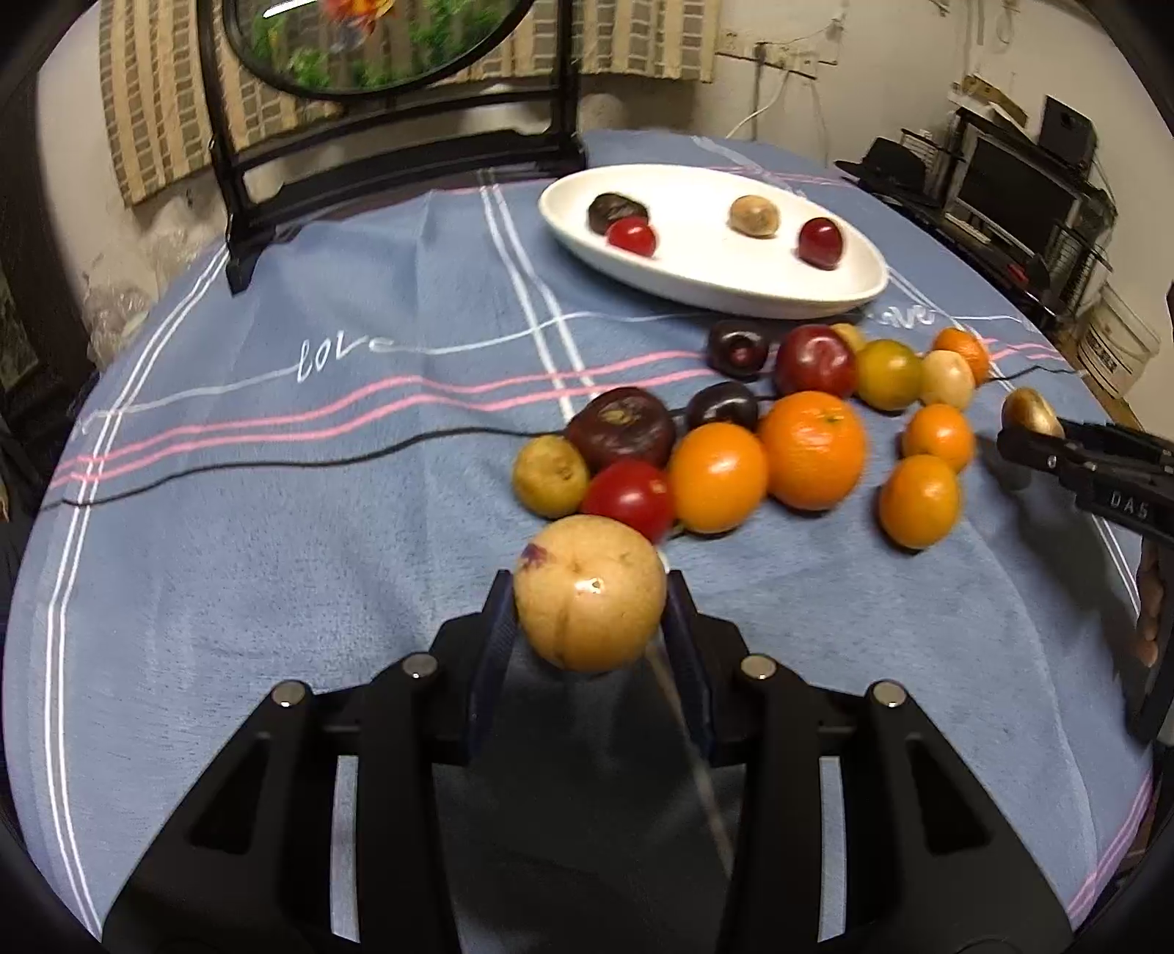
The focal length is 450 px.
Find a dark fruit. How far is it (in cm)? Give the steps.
Pixel: (625, 422)
Edge pixels: (564, 432), (674, 425)
Span in pixels = sqrt((674 - 564)^2 + (432 - 425)^2) = 110 px
Physical span: about 4.1 cm
Depth = focal length * physical span / span in pixels = 450 * 4.1 / 110 = 16.8 cm
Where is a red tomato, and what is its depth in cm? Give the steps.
Pixel: (629, 492)
Edge pixels: (594, 478), (673, 512)
Span in pixels = sqrt((673 - 594)^2 + (512 - 478)^2) = 86 px
Physical span: about 2.7 cm
Depth = focal length * physical span / span in pixels = 450 * 2.7 / 86 = 14.1 cm
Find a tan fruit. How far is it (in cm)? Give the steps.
Pixel: (588, 581)
Edge pixels: (514, 593), (665, 593)
Span in pixels = 665 - 514 = 151 px
Physical span: about 3.7 cm
Depth = focal length * physical span / span in pixels = 450 * 3.7 / 151 = 11.0 cm
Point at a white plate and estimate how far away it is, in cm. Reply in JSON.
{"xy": [703, 263], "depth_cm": 27.7}
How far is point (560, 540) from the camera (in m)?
0.11
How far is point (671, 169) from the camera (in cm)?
35.0
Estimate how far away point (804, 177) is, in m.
0.43
